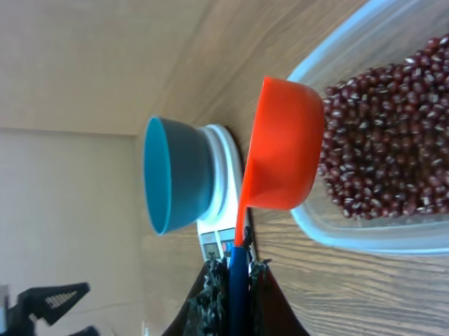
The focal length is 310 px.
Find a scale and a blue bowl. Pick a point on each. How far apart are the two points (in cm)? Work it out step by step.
Scale: pixel (216, 222), depth: about 44.4 cm
Blue bowl: pixel (177, 161), depth: about 36.5 cm
Gap across the image: about 9.6 cm
Depth gap = 44.4 - 36.5 = 7.9 cm
Total distance = sqrt(gap across the image^2 + depth gap^2) = sqrt(9.6^2 + 7.9^2) = 12.4 cm
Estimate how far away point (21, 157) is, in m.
0.993
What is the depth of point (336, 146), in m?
0.202
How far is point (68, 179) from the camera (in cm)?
105.5
